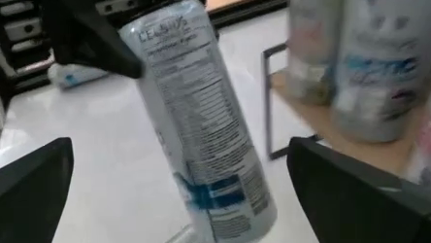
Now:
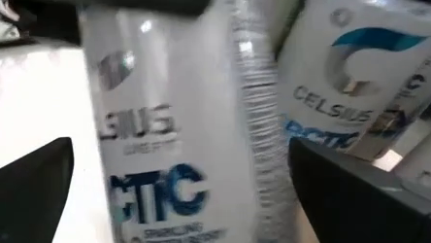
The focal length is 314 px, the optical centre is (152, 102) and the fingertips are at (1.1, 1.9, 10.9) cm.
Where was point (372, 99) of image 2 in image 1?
[408, 30]
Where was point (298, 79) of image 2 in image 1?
[351, 25]
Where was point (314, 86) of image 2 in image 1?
[360, 29]
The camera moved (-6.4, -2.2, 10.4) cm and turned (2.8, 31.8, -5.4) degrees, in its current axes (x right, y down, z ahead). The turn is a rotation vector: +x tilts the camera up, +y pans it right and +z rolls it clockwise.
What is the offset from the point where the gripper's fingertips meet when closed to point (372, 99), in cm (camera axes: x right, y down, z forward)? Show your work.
Match in image 1: (408, 30)
Lens distortion: small
Corrected for the turn = (408, 30) rotated by (-2.8, -31.8, 5.4) degrees = (195, 72)
Disparity in x = 195 - 372 = -177 px
Pixels from centre = 195 - 152 = 43 px
Depth = (focal length * move right - pixels from centre * move ahead) / disparity = (314 * (-6.4) - 43 * 10.4) / (-177) = (-2009.6 - 447.2) / (-177) = -2456.8 / (-177) = 13.9 cm
Right of the camera = (x - centre x) * depth / focal length = (372 - 152) * 13.9 / 314 = 9.7 cm
Down from the camera = (y - centre y) * depth / focal length = (99 - 102) * 13.9 / 314 = -0.1 cm
Offset = (right, down, depth) - fingertips = (9.7, -0.1, 13.9) - (1.1, 1.9, 10.9) = (8.6, -2.0, 3.0) cm
Is that point where the fingertips would close? no
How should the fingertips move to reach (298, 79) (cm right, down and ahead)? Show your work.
Match in image 1: (351, 25)
Lens distortion: small
Corrected for the turn = (351, 25) rotated by (-2.8, -31.8, 5.4) degrees = (159, 61)
Disparity in x = 159 - 298 = -139 px
Pixels from centre = 159 - 152 = 7 px
Depth = (focal length * move right - pixels from centre * move ahead) / disparity = (314 * (-6.4) - 7 * 10.4) / (-139) = (-2009.6 - 72.8) / (-139) = -2082.4 / (-139) = 15.0 cm
Right of the camera = (x - centre x) * depth / focal length = (298 - 152) * 15.0 / 314 = 7.0 cm
Down from the camera = (y - centre y) * depth / focal length = (79 - 102) * 15.0 / 314 = -1.1 cm
Offset = (right, down, depth) - fingertips = (7.0, -1.1, 15.0) - (1.1, 1.9, 10.9) = (5.9, -3.0, 4.1) cm
Is that point where the fingertips would close? no
